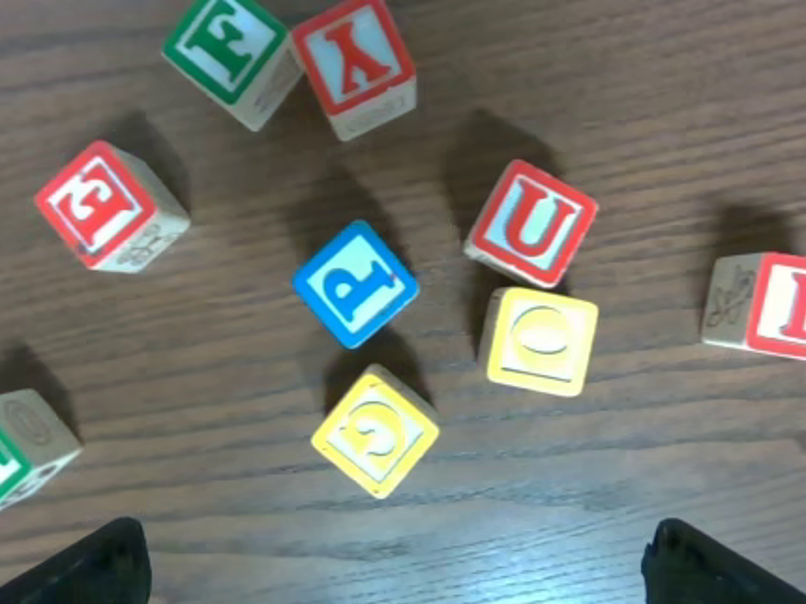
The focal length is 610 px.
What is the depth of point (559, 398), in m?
0.219
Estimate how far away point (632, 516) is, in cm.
22.1
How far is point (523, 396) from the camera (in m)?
0.219
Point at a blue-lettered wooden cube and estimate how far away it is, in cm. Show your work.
Pixel: (355, 284)
Endpoints: (323, 247), (386, 321)
Span in the image = √((386 − 323)² + (321 − 247)²) = 97 px
Real span ≈ 3.0 cm
Distance = focal length × real span / span in the image = 610 × 3.0 / 97 = 18.9 cm
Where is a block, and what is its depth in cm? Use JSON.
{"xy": [4, 447], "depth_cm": 19.7}
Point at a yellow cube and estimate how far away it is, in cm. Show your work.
Pixel: (375, 434)
Endpoints: (345, 473), (411, 391)
Span in the image = √((411 − 345)² + (473 − 391)²) = 105 px
Real span ≈ 3.3 cm
Distance = focal length × real span / span in the image = 610 × 3.3 / 105 = 19.2 cm
